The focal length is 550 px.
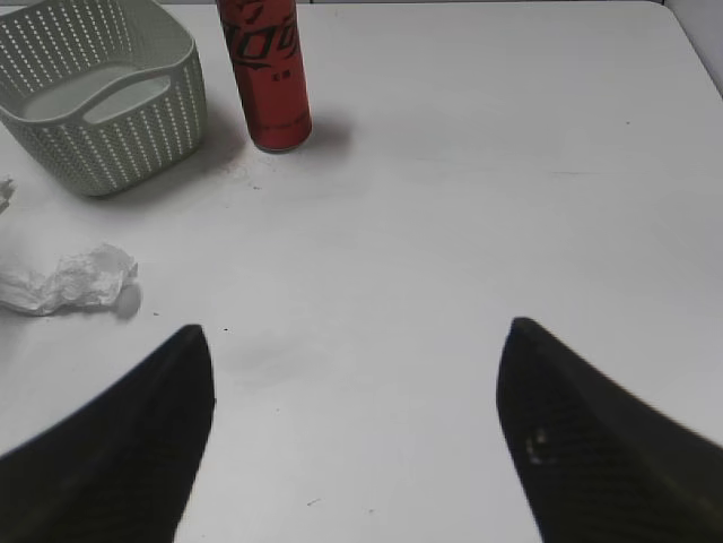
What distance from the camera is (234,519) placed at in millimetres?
296

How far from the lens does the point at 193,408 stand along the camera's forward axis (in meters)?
0.107

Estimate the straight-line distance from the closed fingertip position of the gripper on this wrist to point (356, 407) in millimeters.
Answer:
222

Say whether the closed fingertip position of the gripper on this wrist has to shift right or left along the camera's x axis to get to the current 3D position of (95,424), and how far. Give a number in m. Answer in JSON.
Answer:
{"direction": "left", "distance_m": 0.037}

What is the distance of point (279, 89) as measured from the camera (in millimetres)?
435

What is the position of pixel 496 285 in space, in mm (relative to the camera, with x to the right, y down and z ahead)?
(91, 24, 383)

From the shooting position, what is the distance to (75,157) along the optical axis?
0.404m

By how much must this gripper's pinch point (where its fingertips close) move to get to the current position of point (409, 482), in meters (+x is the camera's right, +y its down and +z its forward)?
(0.026, 0.101, 0.183)

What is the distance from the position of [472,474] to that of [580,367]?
9.16 inches

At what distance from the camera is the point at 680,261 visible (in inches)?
15.27

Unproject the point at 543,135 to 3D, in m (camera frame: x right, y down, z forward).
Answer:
(0.154, -0.099, 0.477)

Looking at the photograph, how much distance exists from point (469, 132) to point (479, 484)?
294mm

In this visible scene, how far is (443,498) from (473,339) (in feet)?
0.325

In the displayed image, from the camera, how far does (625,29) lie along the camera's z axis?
570mm

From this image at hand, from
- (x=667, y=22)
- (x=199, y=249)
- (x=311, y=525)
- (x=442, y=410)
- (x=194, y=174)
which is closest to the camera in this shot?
(x=311, y=525)

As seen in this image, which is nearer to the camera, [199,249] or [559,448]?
[559,448]

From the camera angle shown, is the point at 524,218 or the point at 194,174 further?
the point at 194,174

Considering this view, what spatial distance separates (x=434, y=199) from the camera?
0.436 metres

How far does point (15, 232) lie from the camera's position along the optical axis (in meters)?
0.434

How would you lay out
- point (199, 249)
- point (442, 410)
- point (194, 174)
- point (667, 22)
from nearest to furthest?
point (442, 410), point (199, 249), point (194, 174), point (667, 22)

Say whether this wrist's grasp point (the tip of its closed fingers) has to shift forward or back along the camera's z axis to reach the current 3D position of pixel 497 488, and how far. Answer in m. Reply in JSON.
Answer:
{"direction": "forward", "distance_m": 0.180}

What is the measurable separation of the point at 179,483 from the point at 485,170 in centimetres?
39.2

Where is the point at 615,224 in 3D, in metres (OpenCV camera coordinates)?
(0.185, -0.019, 0.412)

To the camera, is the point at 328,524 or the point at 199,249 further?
the point at 199,249

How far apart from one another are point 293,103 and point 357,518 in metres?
0.308

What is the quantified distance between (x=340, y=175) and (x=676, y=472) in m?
0.404

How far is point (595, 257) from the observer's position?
0.393 m
